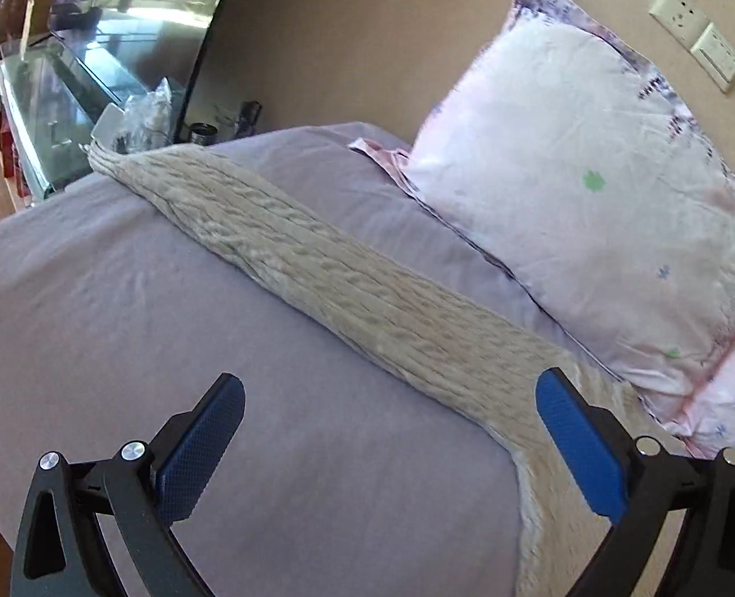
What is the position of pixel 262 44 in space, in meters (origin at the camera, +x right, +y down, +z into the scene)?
(-0.220, -0.498, 0.539)

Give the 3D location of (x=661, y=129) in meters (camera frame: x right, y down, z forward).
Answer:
(0.298, -0.169, 0.231)

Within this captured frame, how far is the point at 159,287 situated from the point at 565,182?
36.4 cm

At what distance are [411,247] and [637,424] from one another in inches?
13.90

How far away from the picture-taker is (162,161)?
21.3 centimetres

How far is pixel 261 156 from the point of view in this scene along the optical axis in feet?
0.932

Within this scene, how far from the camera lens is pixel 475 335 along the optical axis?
0.875ft

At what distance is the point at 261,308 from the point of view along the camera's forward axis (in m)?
0.194

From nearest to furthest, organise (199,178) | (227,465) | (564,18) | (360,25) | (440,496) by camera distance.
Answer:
(227,465) → (440,496) → (199,178) → (564,18) → (360,25)

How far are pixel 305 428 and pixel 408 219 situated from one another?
236 mm

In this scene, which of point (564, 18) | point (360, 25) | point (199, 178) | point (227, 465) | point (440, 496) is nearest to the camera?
point (227, 465)

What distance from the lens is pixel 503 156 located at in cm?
32.4

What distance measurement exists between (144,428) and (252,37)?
730 millimetres

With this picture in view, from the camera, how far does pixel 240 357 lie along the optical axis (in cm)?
16.8

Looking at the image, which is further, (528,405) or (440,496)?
(528,405)

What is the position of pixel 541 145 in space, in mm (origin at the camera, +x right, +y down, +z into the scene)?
(179, -157, 306)

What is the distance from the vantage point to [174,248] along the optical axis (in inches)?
7.36

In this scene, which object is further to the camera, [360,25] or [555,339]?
[360,25]

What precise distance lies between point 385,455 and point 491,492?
7.5cm

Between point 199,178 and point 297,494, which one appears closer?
point 297,494

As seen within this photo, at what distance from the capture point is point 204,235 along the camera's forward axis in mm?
197

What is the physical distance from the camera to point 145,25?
42.6 centimetres
